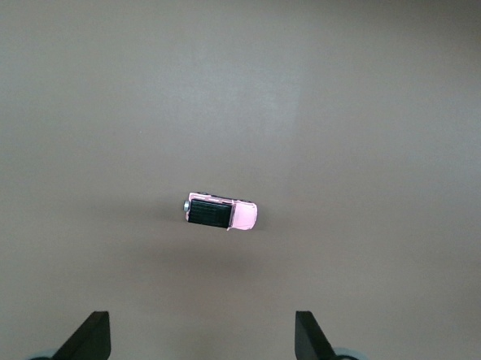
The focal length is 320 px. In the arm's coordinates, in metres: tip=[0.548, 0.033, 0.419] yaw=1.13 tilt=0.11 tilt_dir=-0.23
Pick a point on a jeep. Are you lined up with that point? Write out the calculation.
Jeep: pixel (220, 212)
Spot straight below the gripper: (212, 187)
Gap right in the image ≈ 0.014 m
Gap up in the image ≈ -0.035 m
Image right, in the arm's axes = (cos(yaw), sin(yaw)) = (cos(1.13), sin(1.13)) = (0.427, 0.904)
Image up, in the arm's axes = (-sin(yaw), cos(yaw)) = (-0.904, 0.427)
Move = gap right · image right + gap up · image up = 0.014 · (0.427, 0.904) + (-0.035) · (-0.904, 0.427) = (0.038, -0.002) m
New position = tip + move = (0.548, 0.033) + (0.038, -0.002) = (0.586, 0.031) m
Length of the move = √(0.038² + (-0.002)²) = 0.038 m
Lined up (within 0.02 m)? 0.038 ≥ 0.02, so no
